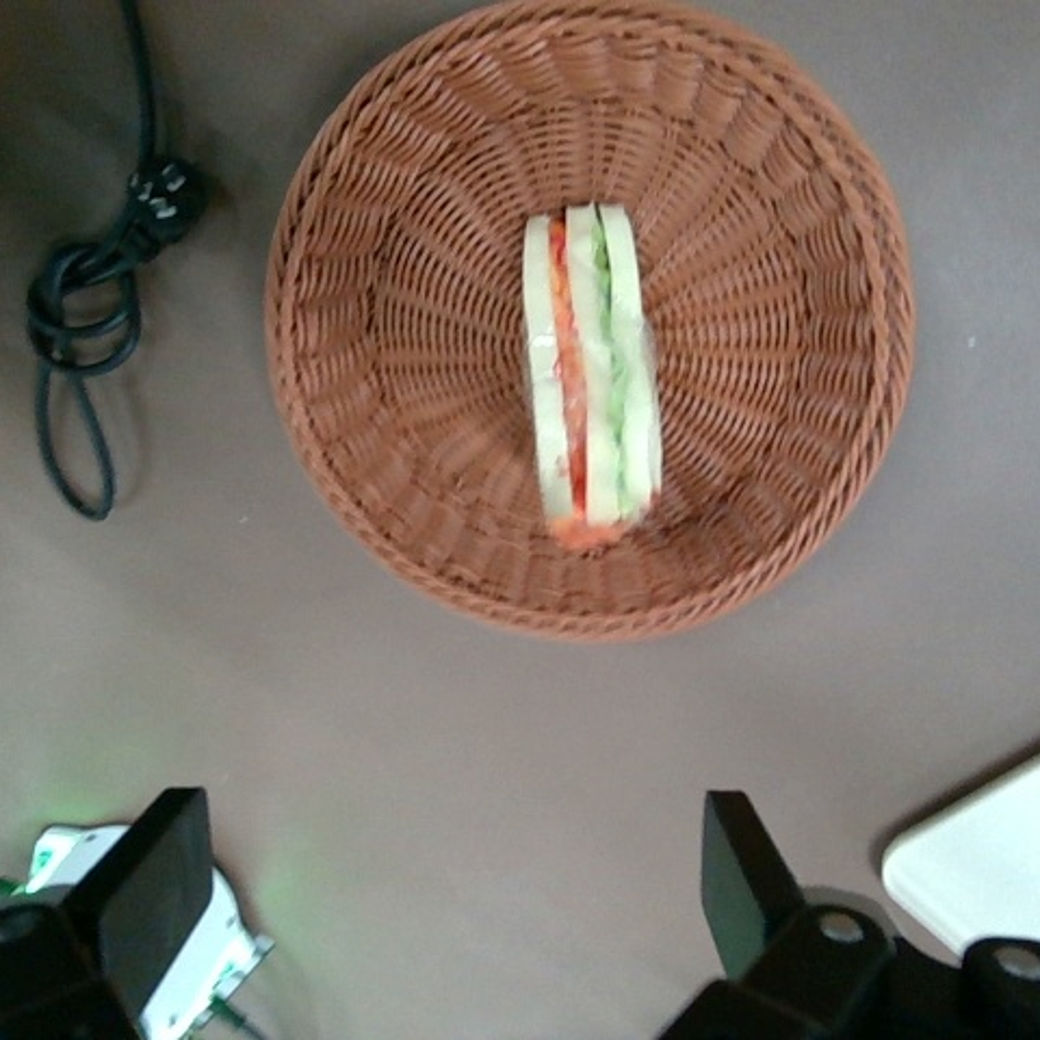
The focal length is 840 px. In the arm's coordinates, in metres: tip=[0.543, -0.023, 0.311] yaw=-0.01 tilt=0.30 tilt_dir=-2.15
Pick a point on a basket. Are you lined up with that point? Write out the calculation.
Basket: pixel (369, 261)
Where the gripper would land: (569, 472)
Offset right in the picture ≈ -0.112 m
Offset up in the picture ≈ 0.070 m
Picture right, in the arm's axes = (cos(yaw), sin(yaw)) = (cos(-0.01), sin(-0.01)) = (1.000, -0.010)
Picture up, in the arm's axes = (-sin(yaw), cos(yaw)) = (0.010, 1.000)
Move = offset right × picture right + offset up × picture up = -0.112 × (1.000, -0.010) + 0.070 × (0.010, 1.000) = (-0.111, 0.071) m
New position = tip + move = (0.543, -0.023) + (-0.111, 0.071) = (0.432, 0.048) m
Length of the move = √((-0.111)² + 0.071²) = 0.132 m
Lined up (within 0.02 m)? 0.132 ≥ 0.02, so no
